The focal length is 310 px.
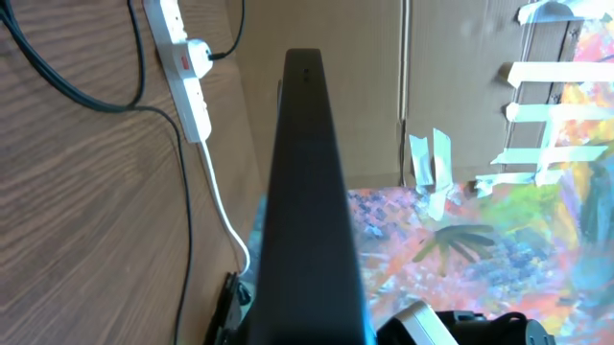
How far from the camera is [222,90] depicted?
0.686 meters

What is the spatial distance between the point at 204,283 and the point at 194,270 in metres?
0.049

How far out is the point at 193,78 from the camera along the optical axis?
442mm

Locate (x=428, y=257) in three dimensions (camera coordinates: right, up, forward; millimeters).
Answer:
(442, -310, 1141)

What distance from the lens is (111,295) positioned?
1.005 feet

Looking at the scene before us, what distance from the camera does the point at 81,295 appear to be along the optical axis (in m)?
0.270

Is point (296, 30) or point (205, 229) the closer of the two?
point (205, 229)

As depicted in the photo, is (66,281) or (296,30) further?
(296,30)

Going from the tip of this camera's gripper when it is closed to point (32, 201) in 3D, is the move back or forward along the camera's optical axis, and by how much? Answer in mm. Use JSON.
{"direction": "forward", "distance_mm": 139}

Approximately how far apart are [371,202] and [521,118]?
49.9 centimetres

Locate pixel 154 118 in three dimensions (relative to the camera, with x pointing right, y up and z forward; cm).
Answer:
(-20.2, 7.2, 40.9)

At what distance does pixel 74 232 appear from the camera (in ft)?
0.882

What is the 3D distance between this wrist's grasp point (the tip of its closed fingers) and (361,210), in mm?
970

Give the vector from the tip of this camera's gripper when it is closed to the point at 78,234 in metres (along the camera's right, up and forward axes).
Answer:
(-0.202, -0.021, 0.178)

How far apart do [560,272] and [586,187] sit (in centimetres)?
37.5

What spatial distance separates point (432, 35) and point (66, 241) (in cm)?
84.7

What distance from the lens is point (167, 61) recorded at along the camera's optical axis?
43.3 cm

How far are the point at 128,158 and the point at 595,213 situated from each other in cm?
137.2

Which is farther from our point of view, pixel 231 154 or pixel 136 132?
pixel 231 154

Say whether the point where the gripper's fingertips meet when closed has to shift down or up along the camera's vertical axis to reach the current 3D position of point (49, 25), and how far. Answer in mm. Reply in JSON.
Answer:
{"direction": "up", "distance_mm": 159}

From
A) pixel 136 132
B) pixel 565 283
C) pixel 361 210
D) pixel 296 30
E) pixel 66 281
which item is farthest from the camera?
pixel 565 283

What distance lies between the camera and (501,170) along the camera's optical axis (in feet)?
3.191

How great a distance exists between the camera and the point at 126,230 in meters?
0.336

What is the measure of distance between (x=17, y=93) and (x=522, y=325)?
1.356 ft

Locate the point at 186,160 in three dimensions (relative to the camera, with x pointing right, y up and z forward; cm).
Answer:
(-19.1, 1.9, 48.9)

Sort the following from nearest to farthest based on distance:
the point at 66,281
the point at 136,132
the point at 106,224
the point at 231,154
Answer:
the point at 66,281
the point at 106,224
the point at 136,132
the point at 231,154

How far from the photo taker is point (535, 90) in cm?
85.2
